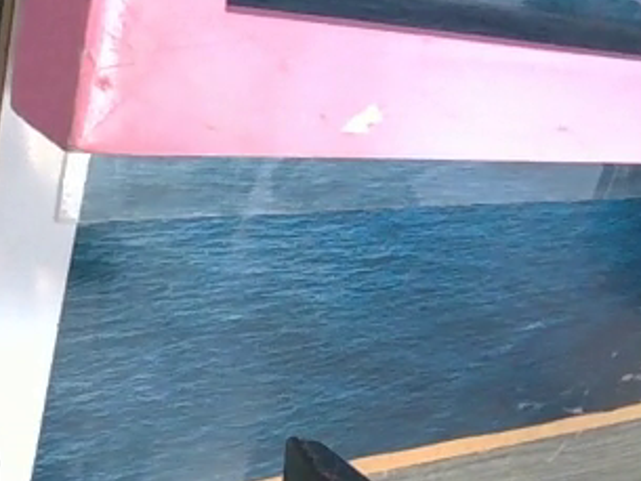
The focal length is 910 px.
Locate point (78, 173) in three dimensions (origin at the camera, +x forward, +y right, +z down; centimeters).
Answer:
(15.2, -4.1, -1.2)

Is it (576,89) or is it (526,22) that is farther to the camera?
(526,22)

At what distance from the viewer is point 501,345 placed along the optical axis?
25.8cm

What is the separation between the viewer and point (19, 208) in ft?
0.487

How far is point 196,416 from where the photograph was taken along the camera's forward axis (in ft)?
0.651

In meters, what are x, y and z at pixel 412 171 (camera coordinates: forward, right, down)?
(0.204, 0.019, -0.014)

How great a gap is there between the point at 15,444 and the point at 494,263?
5.02 inches

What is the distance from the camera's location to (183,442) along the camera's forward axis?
0.199 metres

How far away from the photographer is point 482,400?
266 mm

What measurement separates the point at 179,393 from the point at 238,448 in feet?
0.088

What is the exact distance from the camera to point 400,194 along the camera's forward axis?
0.204 metres

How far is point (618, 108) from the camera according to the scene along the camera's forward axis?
0.629 feet

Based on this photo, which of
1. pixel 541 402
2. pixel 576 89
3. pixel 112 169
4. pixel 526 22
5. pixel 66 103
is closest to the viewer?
pixel 66 103

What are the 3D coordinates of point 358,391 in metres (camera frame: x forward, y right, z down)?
(0.229, 0.009, 0.038)

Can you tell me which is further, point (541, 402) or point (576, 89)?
point (541, 402)

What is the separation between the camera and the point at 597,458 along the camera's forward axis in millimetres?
341

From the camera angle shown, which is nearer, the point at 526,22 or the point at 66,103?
the point at 66,103

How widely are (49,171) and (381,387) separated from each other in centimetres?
11.6

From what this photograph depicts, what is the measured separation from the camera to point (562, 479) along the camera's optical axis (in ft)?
1.088

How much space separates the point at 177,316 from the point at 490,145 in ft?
0.220

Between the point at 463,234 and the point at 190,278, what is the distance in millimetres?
74

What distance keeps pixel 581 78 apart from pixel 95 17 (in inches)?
3.92

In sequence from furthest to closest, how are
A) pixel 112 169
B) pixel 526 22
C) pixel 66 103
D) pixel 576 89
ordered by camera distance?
pixel 526 22, pixel 576 89, pixel 112 169, pixel 66 103
